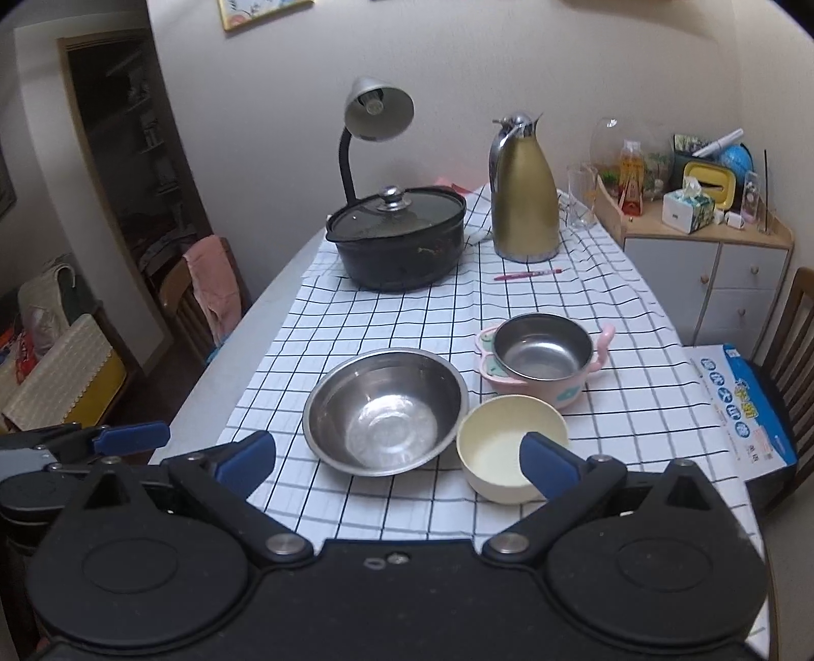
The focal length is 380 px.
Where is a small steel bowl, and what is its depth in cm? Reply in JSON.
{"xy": [388, 409], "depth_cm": 47.0}
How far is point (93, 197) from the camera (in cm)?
140.7
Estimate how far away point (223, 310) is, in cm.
114.1
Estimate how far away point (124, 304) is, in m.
1.710
